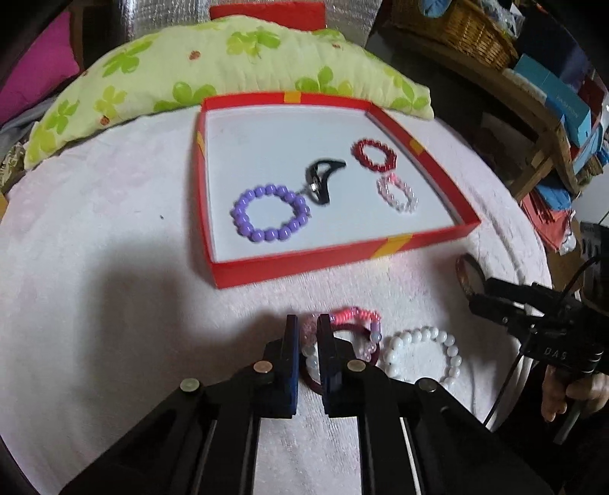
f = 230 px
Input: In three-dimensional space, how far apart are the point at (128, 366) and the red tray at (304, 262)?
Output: 136 millimeters
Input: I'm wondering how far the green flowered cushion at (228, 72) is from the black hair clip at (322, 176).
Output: 254 millimeters
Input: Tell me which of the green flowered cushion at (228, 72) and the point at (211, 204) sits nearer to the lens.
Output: the point at (211, 204)
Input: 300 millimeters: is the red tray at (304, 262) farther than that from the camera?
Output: no
